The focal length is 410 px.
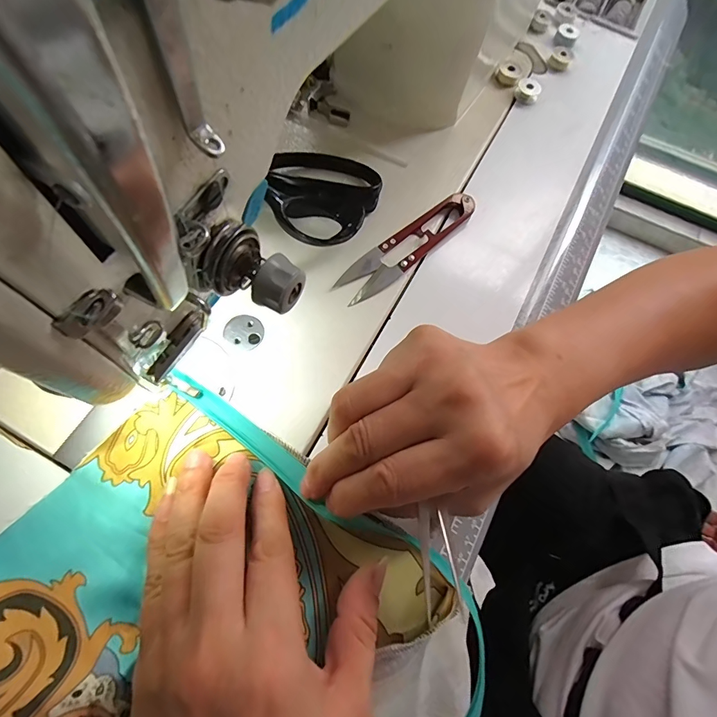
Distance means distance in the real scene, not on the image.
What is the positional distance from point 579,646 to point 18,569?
1.304ft

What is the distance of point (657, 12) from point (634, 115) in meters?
0.14

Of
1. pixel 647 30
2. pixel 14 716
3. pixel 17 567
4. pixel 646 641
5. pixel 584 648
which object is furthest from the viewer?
pixel 647 30

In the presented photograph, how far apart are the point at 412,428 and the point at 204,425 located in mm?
125

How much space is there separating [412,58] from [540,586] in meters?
0.47

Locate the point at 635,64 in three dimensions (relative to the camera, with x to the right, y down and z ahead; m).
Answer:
(0.259, -0.274, 0.380)

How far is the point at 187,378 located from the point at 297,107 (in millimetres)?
229

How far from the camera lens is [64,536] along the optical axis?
0.674 ft

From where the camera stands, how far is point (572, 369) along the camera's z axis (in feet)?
0.73

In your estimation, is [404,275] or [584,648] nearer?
[404,275]

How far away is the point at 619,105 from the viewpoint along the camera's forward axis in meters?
0.36

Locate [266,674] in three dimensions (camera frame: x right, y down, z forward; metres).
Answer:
(-0.032, 0.111, 0.143)

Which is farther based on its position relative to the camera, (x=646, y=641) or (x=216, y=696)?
(x=646, y=641)

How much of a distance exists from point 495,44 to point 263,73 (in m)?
0.36

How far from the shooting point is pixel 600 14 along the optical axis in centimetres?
40.0

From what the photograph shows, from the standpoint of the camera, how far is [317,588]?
0.682 feet

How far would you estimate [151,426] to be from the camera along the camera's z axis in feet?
0.75

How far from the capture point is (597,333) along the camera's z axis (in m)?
0.24

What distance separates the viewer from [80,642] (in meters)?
0.19

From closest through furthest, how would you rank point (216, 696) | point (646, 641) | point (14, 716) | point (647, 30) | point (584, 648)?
point (216, 696)
point (14, 716)
point (646, 641)
point (584, 648)
point (647, 30)

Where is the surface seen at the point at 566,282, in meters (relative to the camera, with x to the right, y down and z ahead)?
(0.152, -0.056, 0.297)

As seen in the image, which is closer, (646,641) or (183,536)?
(183,536)

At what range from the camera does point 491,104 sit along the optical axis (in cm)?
35.0
